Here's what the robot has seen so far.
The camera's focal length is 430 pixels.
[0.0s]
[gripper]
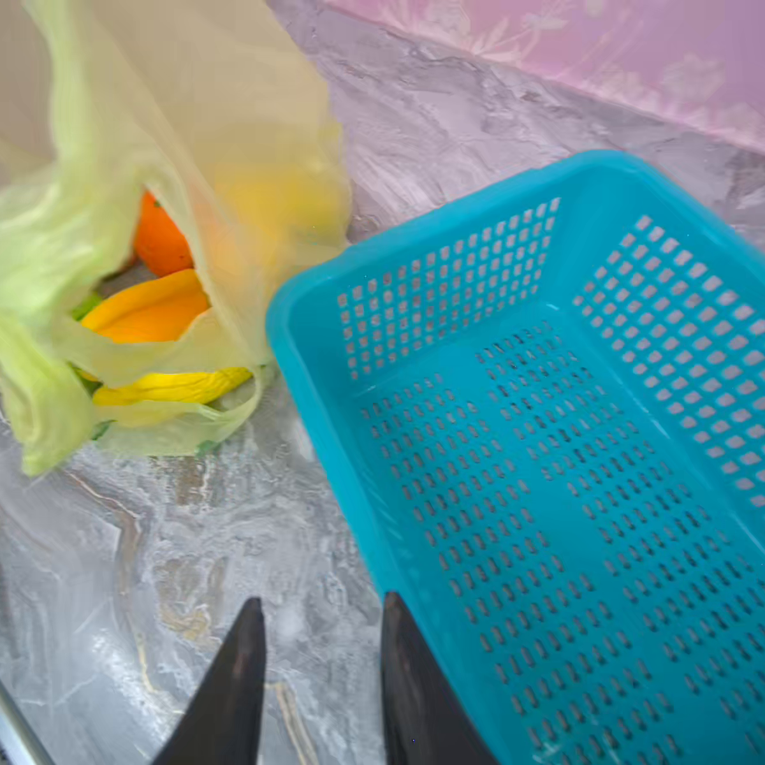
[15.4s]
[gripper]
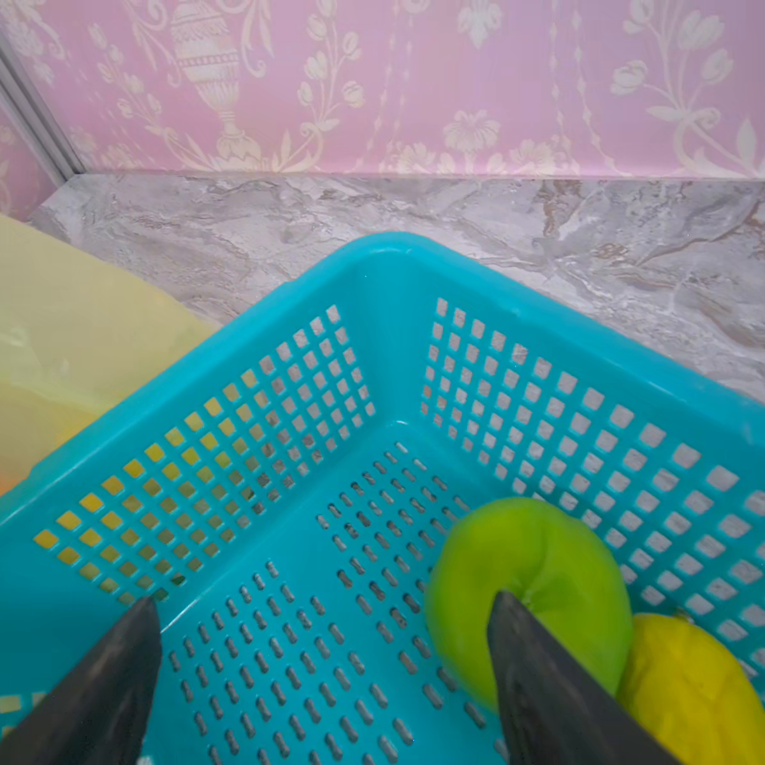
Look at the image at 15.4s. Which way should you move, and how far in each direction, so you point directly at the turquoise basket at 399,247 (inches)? Right: 1.6 inches; up: 1.7 inches
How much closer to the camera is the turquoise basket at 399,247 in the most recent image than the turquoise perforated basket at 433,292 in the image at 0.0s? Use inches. 3.3 inches
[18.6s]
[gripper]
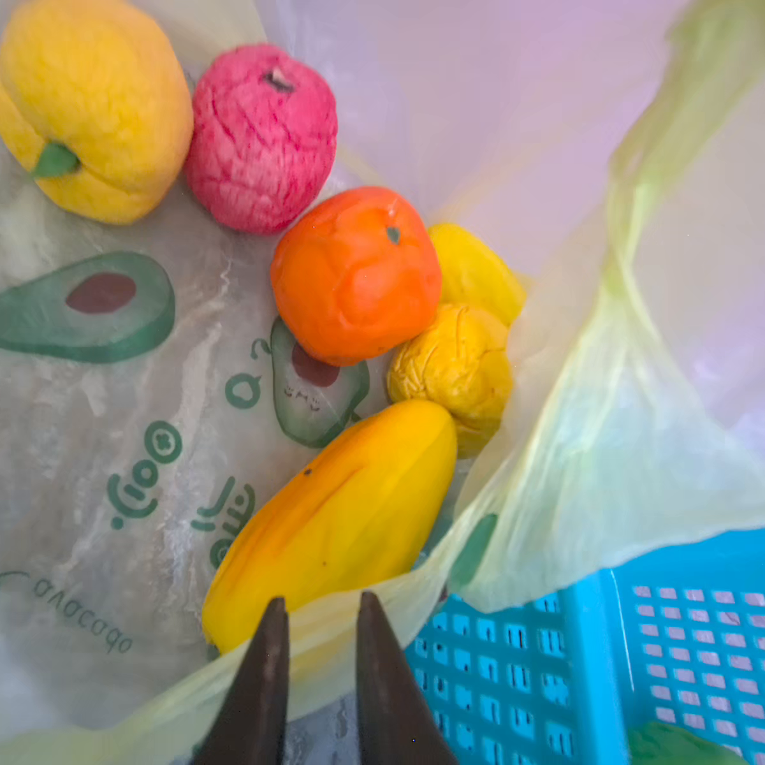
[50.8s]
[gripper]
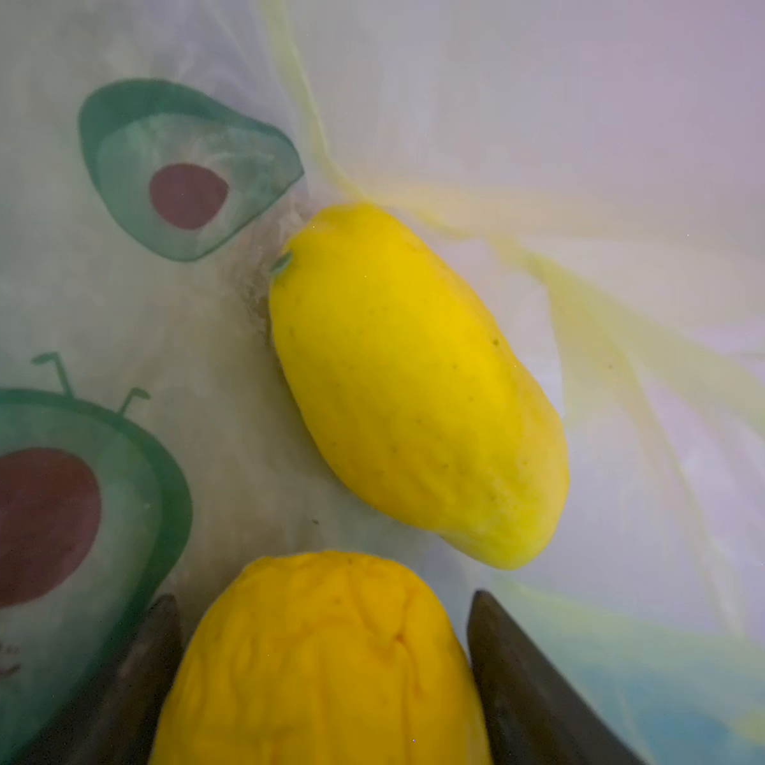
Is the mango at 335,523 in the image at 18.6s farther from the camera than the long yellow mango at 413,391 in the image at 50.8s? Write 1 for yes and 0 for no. 1
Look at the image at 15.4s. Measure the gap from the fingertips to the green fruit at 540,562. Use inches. About 3.7 inches
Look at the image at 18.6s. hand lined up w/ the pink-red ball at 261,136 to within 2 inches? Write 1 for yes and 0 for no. 0
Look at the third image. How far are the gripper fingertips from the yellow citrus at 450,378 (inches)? About 4.9 inches
